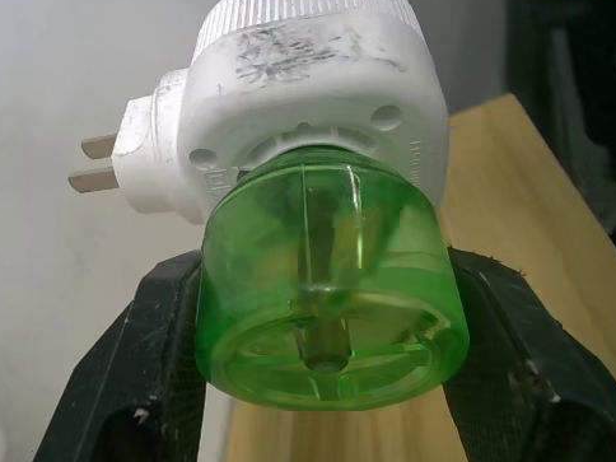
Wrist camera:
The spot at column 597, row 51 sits 84.1cm from the camera.
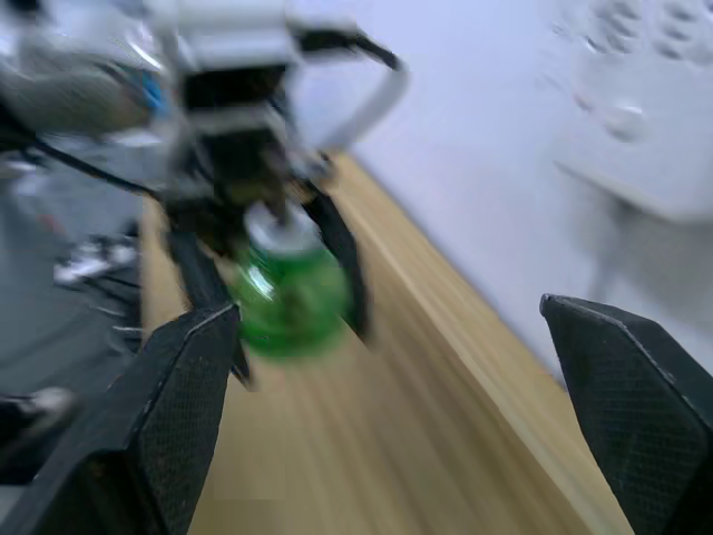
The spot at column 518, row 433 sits 32.7cm from the camera.
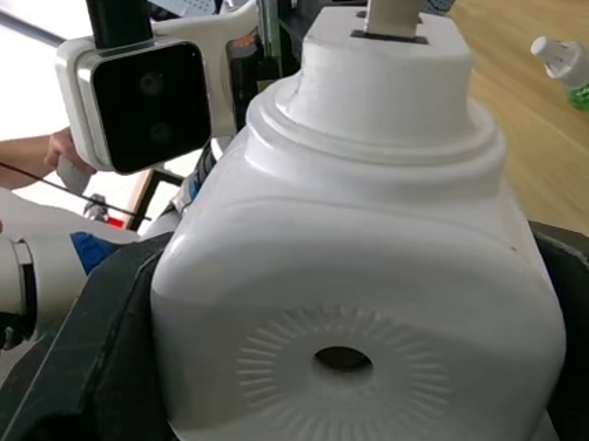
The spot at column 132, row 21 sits 17.5cm from the camera.
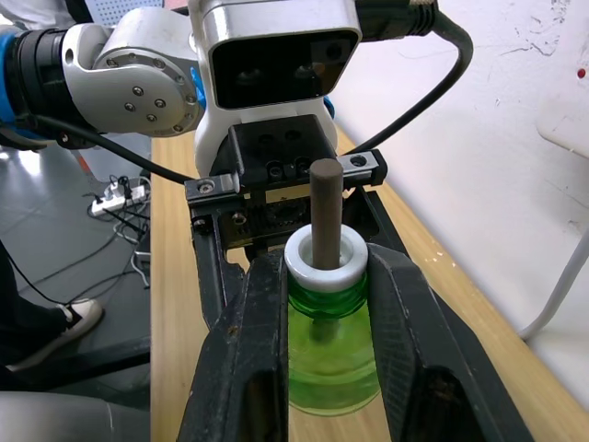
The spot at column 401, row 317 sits 6.8cm from the camera.
